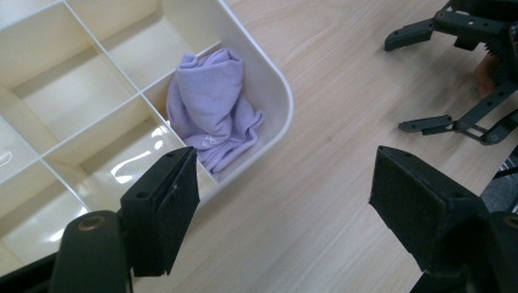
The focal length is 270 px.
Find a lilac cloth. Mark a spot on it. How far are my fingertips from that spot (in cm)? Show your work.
Where the fingertips would meet: pixel (281, 164), depth ≈ 11.4 cm
Lilac cloth: pixel (216, 121), depth ≈ 15.5 cm
Forward = object depth − fingertip depth = 15.5 − 11.4 = 4.1 cm
Right of the fingertips ≈ -3.4 cm
Down from the fingertips ≈ -2.2 cm
Straight-line distance = √(forward² + right² + down²) = √(4.1² + (-3.4)² + (-2.2)²) = 5.8 cm
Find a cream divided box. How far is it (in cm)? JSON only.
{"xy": [61, 149], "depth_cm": 13.4}
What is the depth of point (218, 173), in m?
0.164
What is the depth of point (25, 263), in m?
0.157
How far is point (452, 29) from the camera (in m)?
0.227
